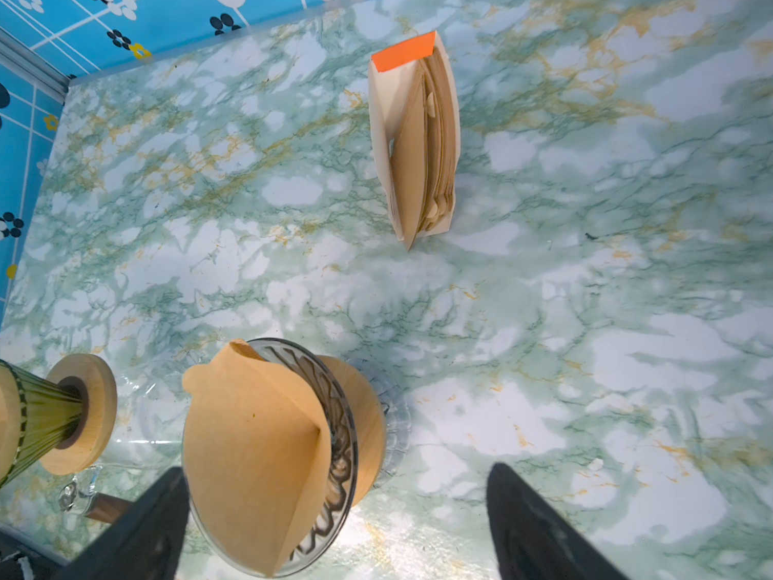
**Question:** To line the tool tip up with the filter pack, do you move up or down in the image?
**Answer:** That's a move up.

**Question:** How far back from the lens is the filter pack? (in cm)
**Answer:** 29.2 cm from the camera.

**Question:** In this picture, the green ribbed dripper is left of the gripper or right?
**Answer:** Should be left.

**Question:** Ignoring left-right and up-down, how far ahead of the fingers along the gripper's axis is the green ribbed dripper? (in cm)
**Answer:** Something like 13.7 cm.

**Question:** How far laterally do the gripper fingers have to travel to be aligned with the filter pack? (in cm)
**Answer:** About 7.2 cm to the right.

